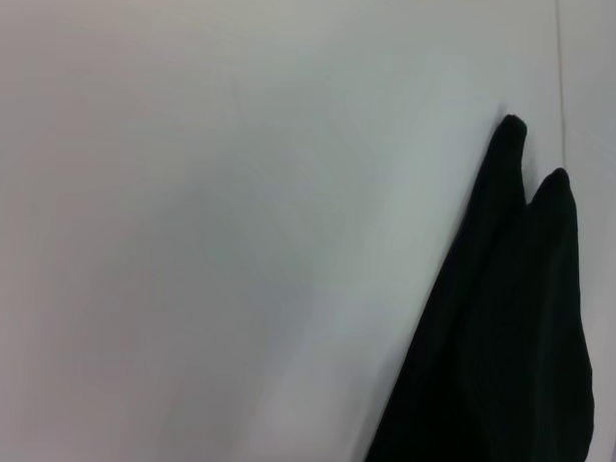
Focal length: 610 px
Checking: how far is the point at (177,52) from my camera right now, in millimeters? A rough figure will do. 108 mm
Could you figure out which of the point at (480,376) and the point at (129,320) is farther away? the point at (480,376)
In terms of distance from the camera, by what margin does the point at (408,340) exceed the point at (338,104), in millimeters? A rough figure will do. 57 mm
How much distance lies between the point at (480,376) and the point at (408,340), point to point, in millimeters? A rough figure will do. 48 mm
Judging from the image, how far is the point at (338,104) from the point at (177,52), in millimeters? A rough figure will do. 56 mm
Can you tell me which is farther away, the point at (577,87) or the point at (220,77)? the point at (577,87)
